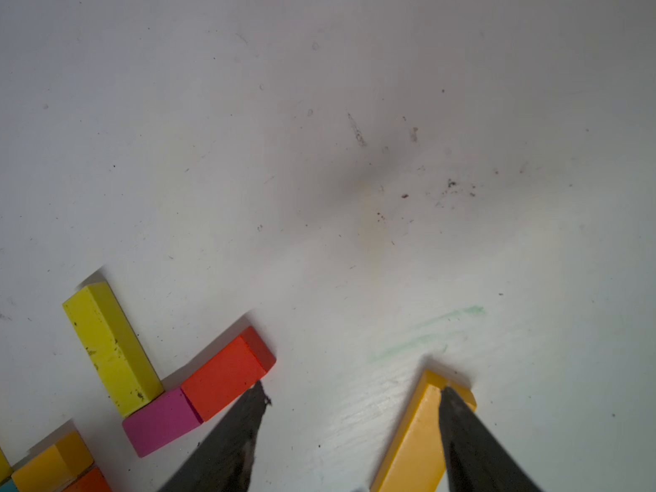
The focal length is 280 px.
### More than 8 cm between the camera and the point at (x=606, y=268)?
Yes.

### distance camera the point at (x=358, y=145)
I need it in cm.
16.7 cm.

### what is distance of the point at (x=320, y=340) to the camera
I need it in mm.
184 mm.

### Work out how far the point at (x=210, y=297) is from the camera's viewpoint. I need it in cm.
20.0 cm.

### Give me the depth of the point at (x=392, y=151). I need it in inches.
6.4 in.

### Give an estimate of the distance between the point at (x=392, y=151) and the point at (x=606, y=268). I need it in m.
0.128 m.

